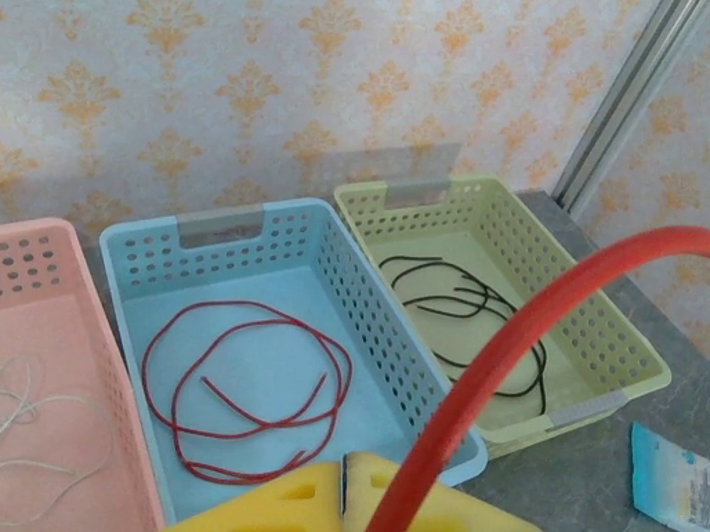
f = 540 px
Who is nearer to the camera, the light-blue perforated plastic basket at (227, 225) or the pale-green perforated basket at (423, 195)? The light-blue perforated plastic basket is nearer the lens.
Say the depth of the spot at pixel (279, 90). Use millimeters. Approximately 516 mm.
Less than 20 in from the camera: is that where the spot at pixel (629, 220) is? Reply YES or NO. NO
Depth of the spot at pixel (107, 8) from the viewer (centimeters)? Somewhere near 40.7 cm.
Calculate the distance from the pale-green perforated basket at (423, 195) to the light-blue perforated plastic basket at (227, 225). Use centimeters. About 22.5 cm apart.
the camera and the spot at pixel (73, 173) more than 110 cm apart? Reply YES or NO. NO
